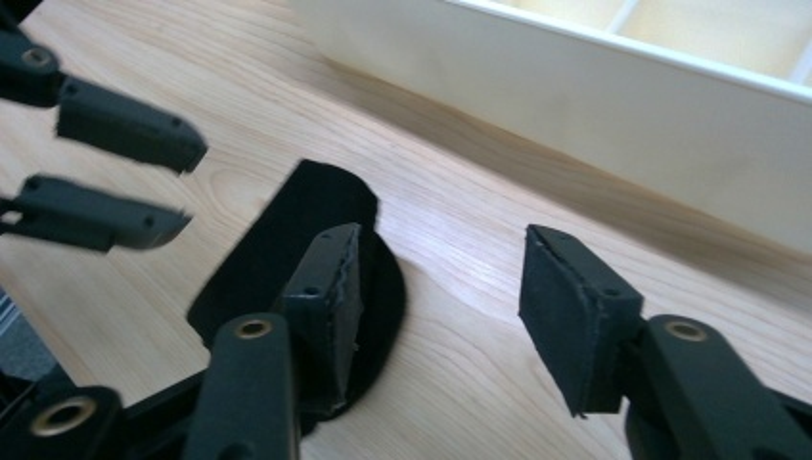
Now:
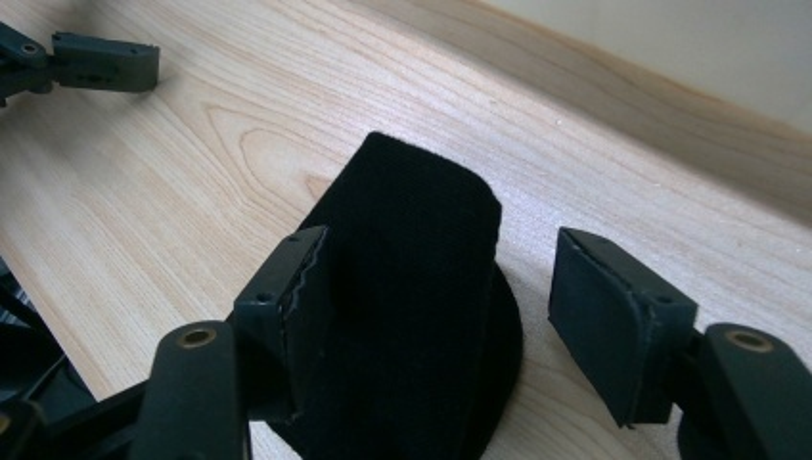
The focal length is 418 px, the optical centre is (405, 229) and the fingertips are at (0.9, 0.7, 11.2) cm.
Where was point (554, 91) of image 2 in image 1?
[432, 136]
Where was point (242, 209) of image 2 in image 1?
[210, 228]
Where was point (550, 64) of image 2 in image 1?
[429, 119]
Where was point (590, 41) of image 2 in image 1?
[451, 104]
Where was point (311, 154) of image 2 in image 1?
[264, 186]
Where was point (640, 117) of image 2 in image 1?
[485, 152]
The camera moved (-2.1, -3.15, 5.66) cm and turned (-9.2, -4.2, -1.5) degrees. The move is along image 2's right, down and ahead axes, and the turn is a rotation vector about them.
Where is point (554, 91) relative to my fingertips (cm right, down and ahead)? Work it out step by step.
Match in image 1: (432, 136)
Lens distortion: small
Without the rotation = (432, 136) rotated by (9.2, 4.2, 1.5) degrees = (469, 62)
Parallax in x = 469 - 554 = -85 px
Pixels from centre = 469 - 405 = 64 px
Depth = (focal length · move right - pixels from centre · move ahead) / parallax = (418 · (-2.1) - 64 · 5.66) / (-85) = (-877.8 - 362.24) / (-85) = -1240.04 / (-85) = 14.6 cm
Right of the camera = (x - centre x) · depth / focal length = (554 - 405) · 14.6 / 418 = 5.2 cm
Down from the camera = (y - centre y) · depth / focal length = (91 - 229) · 14.6 / 418 = -4.8 cm
Offset = (right, down, depth) - fingertips = (5.2, -4.8, 14.6) - (0.9, 0.7, 11.2) = (4.3, -5.5, 3.4) cm
Between the fingers? no
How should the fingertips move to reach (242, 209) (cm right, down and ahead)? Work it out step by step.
Match in image 1: (210, 228)
Lens distortion: small
Without the rotation = (210, 228) rotated by (9.2, 4.2, 1.5) degrees = (245, 157)
Parallax in y = 157 - 209 = -52 px
Pixels from centre = 157 - 229 = -72 px
Depth = (focal length · move down - pixels from centre · move ahead) / parallax = (418 · (-3.15) - (-72) · 5.66) / (-52) = (-1316.7 - (-407.52)) / (-52) = -909.18 / (-52) = 17.5 cm
Right of the camera = (x - centre x) · depth / focal length = (242 - 405) · 17.5 / 418 = -6.8 cm
Down from the camera = (y - centre y) · depth / focal length = (209 - 229) · 17.5 / 418 = -0.8 cm
Offset = (right, down, depth) - fingertips = (-6.8, -0.8, 17.5) - (0.9, 0.7, 11.2) = (-7.7, -1.5, 6.3) cm
Between the fingers? no
